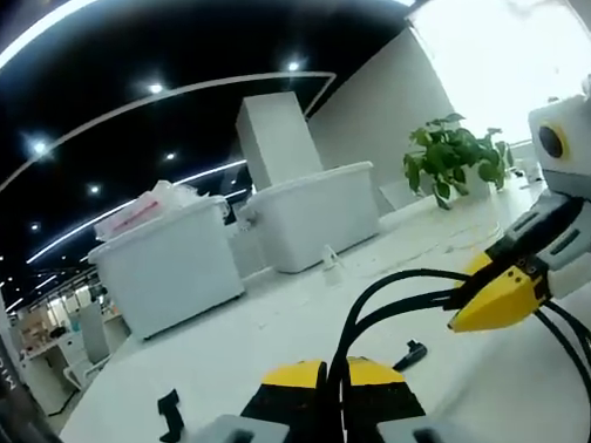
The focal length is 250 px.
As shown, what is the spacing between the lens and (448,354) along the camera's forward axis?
0.145m

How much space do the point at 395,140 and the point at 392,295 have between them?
121.41 inches

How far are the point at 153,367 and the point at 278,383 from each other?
42.8cm

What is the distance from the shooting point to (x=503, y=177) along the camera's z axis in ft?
2.076

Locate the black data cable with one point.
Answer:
[357,327]

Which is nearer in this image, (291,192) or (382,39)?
(291,192)

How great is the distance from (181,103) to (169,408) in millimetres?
3659

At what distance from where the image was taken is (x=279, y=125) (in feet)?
10.298

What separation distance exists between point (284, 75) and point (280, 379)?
3447 millimetres

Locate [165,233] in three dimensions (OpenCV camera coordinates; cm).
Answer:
(-33.7, 2.6, 57.7)

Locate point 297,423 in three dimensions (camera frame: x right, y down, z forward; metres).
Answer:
(-0.002, 0.057, 0.053)

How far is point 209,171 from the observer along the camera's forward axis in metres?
5.126

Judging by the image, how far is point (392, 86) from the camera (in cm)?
263.5

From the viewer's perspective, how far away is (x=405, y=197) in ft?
4.488

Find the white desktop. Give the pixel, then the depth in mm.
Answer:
(269,328), 363 mm

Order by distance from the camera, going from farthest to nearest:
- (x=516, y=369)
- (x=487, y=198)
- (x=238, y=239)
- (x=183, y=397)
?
(x=238, y=239) > (x=487, y=198) > (x=183, y=397) > (x=516, y=369)

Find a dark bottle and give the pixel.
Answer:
[11,422]

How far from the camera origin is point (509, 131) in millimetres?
1548

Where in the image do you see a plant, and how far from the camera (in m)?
[456,155], 0.671 m

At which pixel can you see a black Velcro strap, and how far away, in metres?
(170, 414), 0.189 metres

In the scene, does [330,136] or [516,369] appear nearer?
[516,369]

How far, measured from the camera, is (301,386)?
0.248ft
